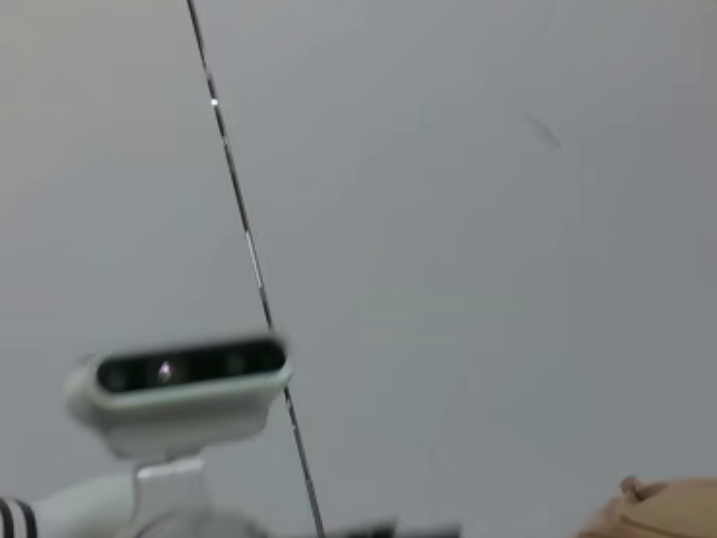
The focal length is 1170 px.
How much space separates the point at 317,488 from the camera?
85.9cm

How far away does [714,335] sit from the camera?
91.3 centimetres

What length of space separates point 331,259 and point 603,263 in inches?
8.29

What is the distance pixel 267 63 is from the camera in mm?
873

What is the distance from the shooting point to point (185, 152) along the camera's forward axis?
2.821 ft

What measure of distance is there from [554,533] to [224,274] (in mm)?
317

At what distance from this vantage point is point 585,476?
0.891 metres

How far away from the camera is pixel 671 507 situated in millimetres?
433

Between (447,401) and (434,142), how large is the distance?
19.5 centimetres

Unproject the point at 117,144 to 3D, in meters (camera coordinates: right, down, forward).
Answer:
(-0.173, -0.089, 0.853)

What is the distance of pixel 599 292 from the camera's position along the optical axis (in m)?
0.901

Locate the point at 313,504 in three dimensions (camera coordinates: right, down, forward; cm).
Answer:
(-3.3, 17.3, 85.8)

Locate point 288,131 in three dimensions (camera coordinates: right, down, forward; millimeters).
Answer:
(-51, -101, 872)

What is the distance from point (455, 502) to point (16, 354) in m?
0.336

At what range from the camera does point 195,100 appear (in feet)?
2.832

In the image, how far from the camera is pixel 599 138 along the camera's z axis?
90.8 cm

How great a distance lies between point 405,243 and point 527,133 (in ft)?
0.419

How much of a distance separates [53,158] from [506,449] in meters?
0.394
